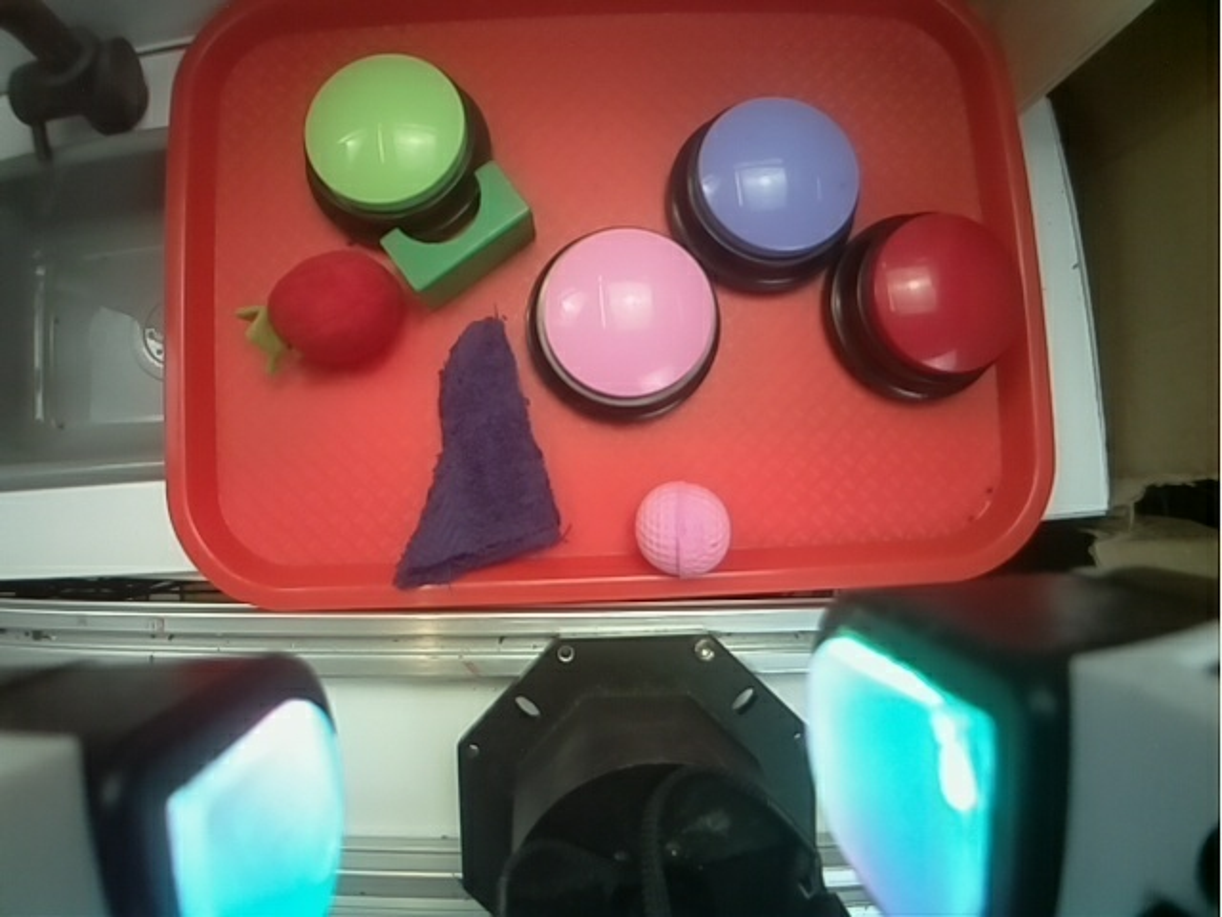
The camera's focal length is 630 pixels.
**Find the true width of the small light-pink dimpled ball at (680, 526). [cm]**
3.9 cm.

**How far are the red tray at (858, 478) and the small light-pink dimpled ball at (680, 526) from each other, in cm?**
9.4 cm.

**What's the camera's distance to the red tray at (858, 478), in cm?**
28.8 cm.

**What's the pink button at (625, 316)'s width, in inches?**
3.0 in.

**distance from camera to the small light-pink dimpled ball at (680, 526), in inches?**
10.2 in.

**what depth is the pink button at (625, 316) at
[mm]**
257 mm.

